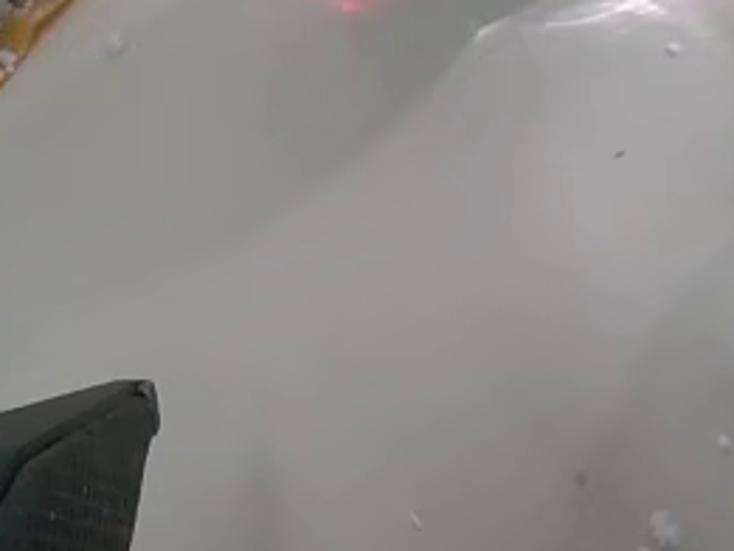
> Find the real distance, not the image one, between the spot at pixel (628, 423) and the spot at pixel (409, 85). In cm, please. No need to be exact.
8 centimeters
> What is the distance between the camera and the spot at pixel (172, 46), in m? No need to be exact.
0.23 meters
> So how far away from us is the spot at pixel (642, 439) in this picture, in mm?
170 millimeters
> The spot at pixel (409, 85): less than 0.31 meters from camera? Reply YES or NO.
YES
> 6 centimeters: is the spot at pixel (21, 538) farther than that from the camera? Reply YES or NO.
YES
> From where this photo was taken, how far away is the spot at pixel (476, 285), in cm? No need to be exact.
19 centimeters
